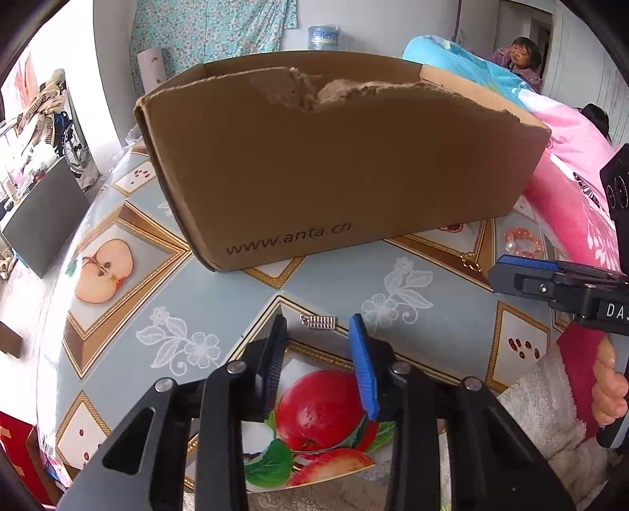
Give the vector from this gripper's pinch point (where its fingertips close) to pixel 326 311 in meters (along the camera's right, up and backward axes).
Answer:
(0.007, 0.009, -0.001)

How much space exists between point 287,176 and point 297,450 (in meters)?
0.126

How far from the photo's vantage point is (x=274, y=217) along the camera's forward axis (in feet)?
0.393

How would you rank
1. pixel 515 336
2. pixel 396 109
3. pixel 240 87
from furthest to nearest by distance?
1. pixel 515 336
2. pixel 396 109
3. pixel 240 87

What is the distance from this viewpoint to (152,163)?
3.00 inches

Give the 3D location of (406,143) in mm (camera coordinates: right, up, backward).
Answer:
(45, 59, -100)

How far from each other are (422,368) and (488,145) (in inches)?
5.53

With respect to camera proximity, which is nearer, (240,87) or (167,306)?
(240,87)

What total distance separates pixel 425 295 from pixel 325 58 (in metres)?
0.275

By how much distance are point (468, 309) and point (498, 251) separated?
7.7cm

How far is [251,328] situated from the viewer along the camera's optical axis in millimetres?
125

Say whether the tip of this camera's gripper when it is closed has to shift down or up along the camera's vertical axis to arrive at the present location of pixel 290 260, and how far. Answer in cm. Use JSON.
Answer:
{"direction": "up", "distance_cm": 3.8}

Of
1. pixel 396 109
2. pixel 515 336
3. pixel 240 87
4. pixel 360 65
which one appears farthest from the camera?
pixel 360 65

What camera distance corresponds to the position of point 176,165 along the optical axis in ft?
0.261

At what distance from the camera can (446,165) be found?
0.387 feet

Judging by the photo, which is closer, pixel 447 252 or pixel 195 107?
pixel 195 107

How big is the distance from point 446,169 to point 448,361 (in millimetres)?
111

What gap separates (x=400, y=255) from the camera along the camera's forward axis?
15.6 cm

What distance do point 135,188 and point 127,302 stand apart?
0.150m

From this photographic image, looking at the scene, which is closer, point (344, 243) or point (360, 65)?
point (344, 243)

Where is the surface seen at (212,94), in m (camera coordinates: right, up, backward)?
(-0.035, 0.059, -0.062)

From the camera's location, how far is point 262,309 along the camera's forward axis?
13.2 centimetres

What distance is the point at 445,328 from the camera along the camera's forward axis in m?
0.125

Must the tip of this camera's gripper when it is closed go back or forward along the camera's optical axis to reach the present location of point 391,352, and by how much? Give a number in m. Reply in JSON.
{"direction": "back", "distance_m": 0.044}

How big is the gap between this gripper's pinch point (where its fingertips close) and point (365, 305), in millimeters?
32

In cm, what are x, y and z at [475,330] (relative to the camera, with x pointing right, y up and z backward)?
(10.0, -4.1, -12.2)

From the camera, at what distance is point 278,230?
0.129 meters
